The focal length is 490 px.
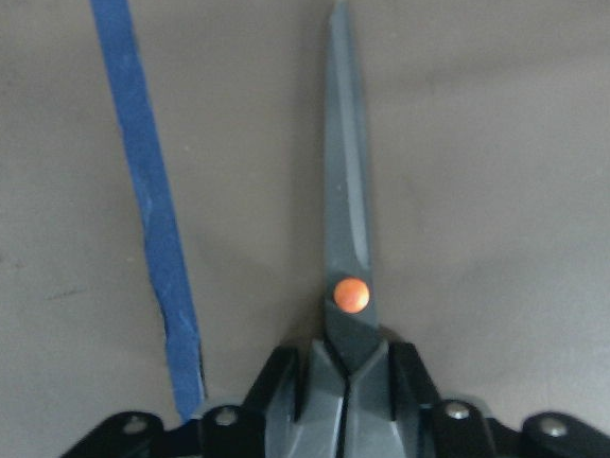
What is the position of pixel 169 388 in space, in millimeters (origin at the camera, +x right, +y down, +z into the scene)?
(-42, 49, 150)

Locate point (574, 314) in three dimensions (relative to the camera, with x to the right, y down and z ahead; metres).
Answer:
(0.084, 0.027, 0.153)

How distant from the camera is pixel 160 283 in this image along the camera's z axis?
0.147m

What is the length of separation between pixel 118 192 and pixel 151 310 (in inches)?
1.43

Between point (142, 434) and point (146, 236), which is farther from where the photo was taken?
point (146, 236)

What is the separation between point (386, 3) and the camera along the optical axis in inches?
5.50

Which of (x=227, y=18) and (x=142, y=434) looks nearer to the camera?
(x=142, y=434)

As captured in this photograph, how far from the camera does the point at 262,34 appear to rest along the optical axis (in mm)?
140

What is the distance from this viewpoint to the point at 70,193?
0.143m

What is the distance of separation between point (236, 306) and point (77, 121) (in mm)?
71

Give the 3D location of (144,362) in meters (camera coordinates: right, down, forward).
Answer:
(-0.049, 0.041, 0.149)

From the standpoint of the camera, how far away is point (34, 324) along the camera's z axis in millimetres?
146

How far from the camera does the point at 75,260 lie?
0.145 meters

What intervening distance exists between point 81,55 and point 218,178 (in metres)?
0.051

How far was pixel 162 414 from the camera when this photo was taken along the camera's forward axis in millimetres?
152

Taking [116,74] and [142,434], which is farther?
[116,74]

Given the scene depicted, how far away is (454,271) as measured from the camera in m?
0.150

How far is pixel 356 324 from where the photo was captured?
0.145 metres

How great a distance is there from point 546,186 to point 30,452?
0.582 ft

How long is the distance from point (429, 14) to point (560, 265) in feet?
0.279

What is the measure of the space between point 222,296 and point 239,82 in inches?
2.49
